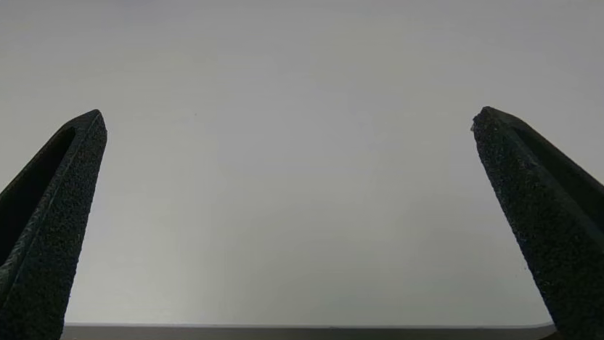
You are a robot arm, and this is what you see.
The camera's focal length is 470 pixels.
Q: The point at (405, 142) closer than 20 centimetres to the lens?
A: no
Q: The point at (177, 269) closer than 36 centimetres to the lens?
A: yes
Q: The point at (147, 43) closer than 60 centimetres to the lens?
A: yes
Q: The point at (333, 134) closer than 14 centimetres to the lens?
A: no
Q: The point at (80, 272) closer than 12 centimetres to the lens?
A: no
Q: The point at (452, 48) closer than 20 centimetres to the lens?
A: no
